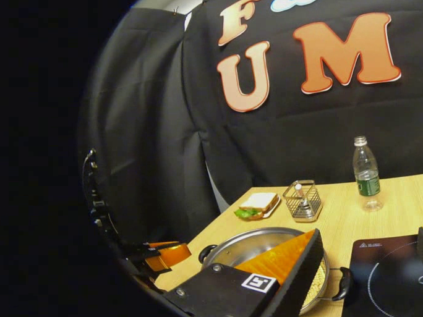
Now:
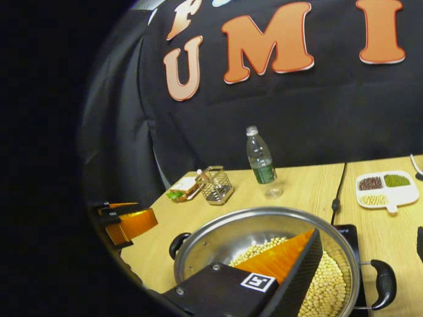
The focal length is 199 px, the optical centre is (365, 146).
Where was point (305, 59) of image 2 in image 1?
[392, 71]
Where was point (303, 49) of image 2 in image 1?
[389, 61]
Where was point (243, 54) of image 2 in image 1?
[324, 63]
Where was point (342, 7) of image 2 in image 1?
[418, 19]
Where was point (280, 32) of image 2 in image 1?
[363, 42]
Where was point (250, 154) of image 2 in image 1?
[357, 165]
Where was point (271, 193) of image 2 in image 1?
[370, 206]
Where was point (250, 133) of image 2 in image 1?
[358, 143]
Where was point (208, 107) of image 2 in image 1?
[278, 118]
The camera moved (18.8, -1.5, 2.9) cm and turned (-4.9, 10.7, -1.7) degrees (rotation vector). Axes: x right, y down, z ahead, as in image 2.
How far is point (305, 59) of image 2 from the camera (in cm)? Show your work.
Same point in image 1: (392, 71)
Lens distortion: too large to triangulate
Estimated depth ≈ 60.5 cm
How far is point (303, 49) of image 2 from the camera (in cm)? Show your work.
Same point in image 1: (389, 61)
Lens distortion: too large to triangulate
Estimated depth ≈ 58.7 cm
